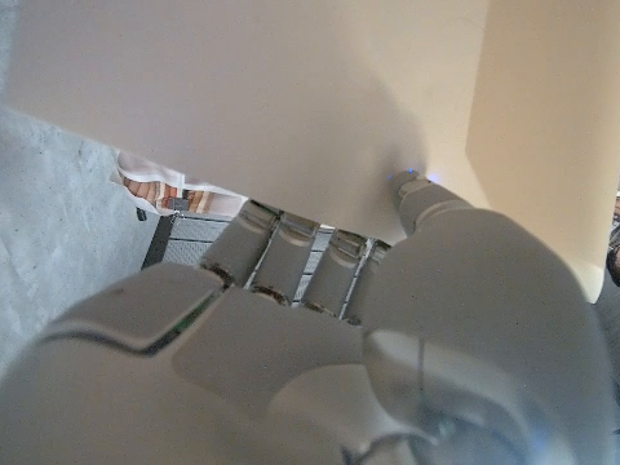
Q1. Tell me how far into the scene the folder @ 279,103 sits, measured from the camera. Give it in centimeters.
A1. 12.3 centimeters.

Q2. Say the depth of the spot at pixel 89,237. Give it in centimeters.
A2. 94.3 centimeters.

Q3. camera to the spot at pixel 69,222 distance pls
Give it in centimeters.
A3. 82.9 centimeters.

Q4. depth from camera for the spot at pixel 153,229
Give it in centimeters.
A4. 170.4 centimeters.

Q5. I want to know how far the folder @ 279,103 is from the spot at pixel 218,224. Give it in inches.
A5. 73.0 inches.

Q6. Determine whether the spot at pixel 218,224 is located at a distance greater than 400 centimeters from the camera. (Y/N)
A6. N.

